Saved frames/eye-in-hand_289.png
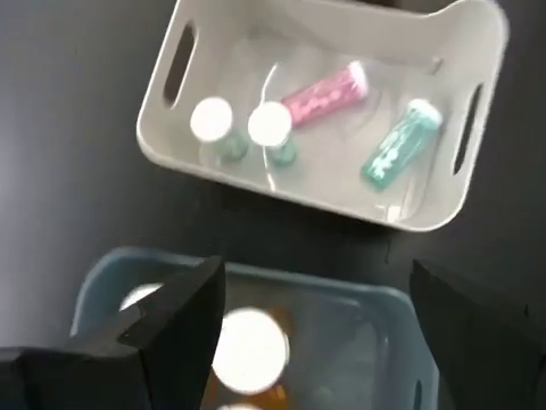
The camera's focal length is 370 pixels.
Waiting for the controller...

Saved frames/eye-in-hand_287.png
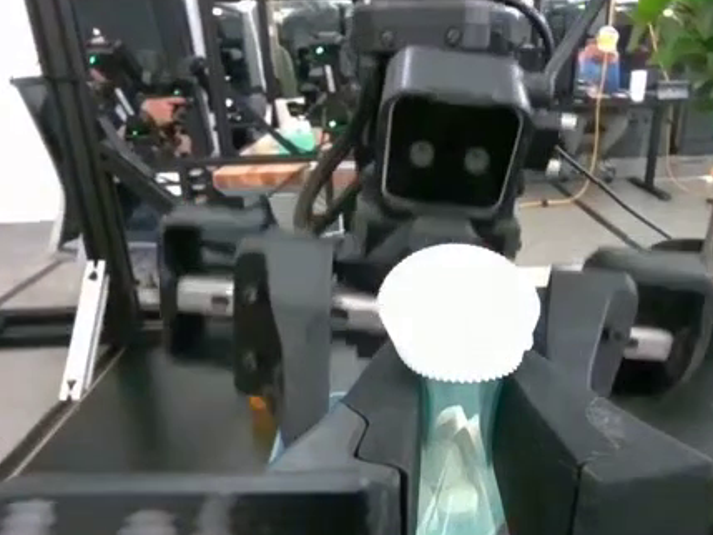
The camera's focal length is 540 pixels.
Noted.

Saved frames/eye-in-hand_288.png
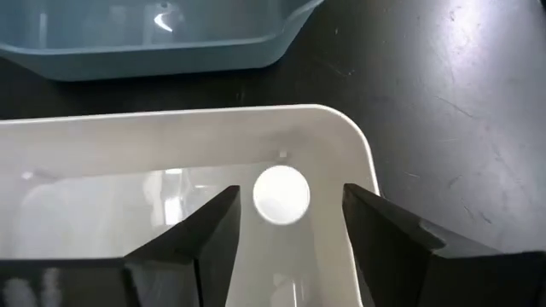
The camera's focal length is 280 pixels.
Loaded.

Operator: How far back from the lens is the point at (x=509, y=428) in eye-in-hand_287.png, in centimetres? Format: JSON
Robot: {"answer_cm": 8.0}
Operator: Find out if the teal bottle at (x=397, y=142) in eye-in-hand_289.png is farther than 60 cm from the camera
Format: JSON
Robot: {"answer": false}
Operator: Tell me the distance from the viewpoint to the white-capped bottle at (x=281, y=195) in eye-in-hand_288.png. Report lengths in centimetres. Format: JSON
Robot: {"answer_cm": 12.6}
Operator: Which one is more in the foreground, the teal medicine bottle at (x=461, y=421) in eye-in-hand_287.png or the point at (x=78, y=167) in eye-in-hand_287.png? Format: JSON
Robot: {"answer": "teal medicine bottle at (x=461, y=421) in eye-in-hand_287.png"}
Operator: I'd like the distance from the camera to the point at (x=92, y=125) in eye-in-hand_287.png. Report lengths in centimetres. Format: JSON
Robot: {"answer_cm": 58.2}
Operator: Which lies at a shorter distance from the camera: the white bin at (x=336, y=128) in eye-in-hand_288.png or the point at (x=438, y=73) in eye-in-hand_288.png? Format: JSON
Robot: {"answer": "white bin at (x=336, y=128) in eye-in-hand_288.png"}
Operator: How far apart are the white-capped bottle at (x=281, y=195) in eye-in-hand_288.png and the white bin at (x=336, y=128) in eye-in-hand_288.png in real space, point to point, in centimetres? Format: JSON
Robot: {"answer_cm": 4.0}
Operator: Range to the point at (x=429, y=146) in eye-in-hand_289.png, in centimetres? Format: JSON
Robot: {"answer_cm": 26.3}
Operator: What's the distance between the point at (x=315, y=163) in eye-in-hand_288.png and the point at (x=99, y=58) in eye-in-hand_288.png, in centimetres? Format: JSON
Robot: {"answer_cm": 13.2}
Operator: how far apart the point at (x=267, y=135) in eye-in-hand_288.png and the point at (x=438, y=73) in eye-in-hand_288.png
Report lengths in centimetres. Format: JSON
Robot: {"answer_cm": 18.1}
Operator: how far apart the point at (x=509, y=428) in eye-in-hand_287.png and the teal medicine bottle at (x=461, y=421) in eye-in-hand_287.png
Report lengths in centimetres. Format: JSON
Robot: {"answer_cm": 0.8}
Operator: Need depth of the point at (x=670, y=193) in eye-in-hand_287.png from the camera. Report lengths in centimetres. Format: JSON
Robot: {"answer_cm": 389.9}
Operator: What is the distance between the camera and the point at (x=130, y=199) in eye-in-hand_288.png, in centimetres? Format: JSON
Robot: {"answer_cm": 17.4}
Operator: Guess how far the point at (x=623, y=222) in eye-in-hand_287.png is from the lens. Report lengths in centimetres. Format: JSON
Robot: {"answer_cm": 336.4}
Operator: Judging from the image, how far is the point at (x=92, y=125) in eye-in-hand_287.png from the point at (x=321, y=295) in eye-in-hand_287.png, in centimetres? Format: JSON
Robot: {"answer_cm": 52.8}
